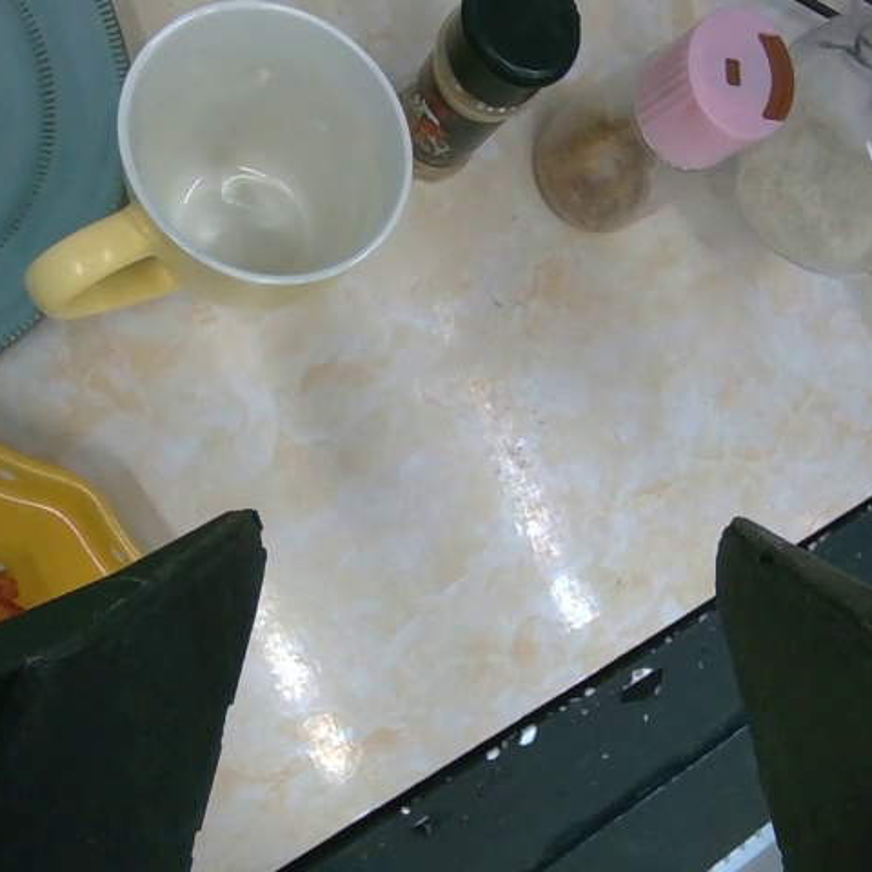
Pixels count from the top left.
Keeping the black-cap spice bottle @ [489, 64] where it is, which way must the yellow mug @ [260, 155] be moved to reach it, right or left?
right
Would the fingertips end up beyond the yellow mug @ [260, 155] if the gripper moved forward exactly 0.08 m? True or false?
False
